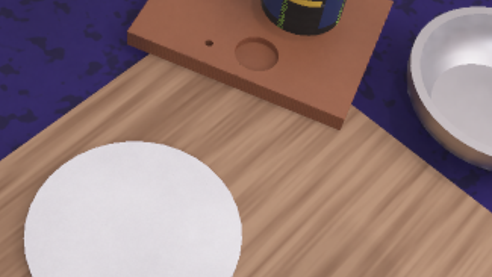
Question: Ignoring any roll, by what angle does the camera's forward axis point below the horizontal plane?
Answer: About 56 deg.

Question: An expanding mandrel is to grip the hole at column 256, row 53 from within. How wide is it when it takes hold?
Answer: About 2.3 cm.

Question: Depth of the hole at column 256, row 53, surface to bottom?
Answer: About 0.4 cm.

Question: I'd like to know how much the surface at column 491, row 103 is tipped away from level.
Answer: About 0 deg.

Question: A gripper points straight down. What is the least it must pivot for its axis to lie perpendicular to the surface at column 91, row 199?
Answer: About 0 deg.

